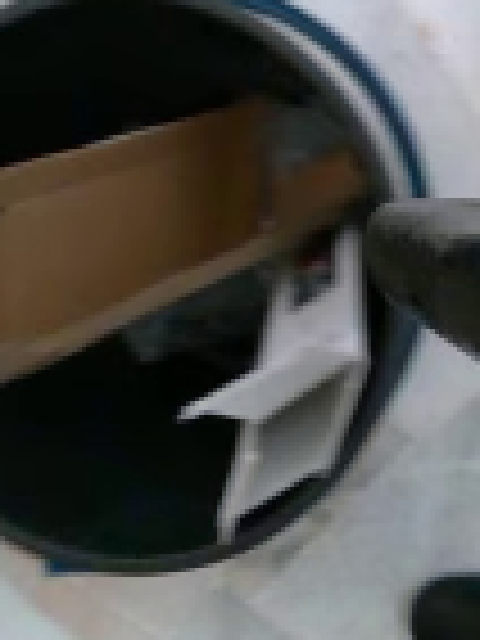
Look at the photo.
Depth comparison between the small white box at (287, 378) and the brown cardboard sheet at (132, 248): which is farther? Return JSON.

{"value": "brown cardboard sheet"}

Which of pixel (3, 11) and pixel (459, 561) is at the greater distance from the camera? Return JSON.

{"value": "pixel (459, 561)"}

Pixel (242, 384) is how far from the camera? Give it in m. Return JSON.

{"value_m": 0.371}

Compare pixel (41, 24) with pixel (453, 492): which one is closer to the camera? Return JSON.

{"value": "pixel (41, 24)"}

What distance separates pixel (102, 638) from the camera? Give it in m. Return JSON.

{"value_m": 0.789}

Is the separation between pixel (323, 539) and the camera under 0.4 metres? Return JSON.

{"value": false}

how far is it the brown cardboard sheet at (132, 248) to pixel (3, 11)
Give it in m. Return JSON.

{"value_m": 0.167}

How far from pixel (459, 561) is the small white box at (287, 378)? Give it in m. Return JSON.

{"value_m": 0.382}

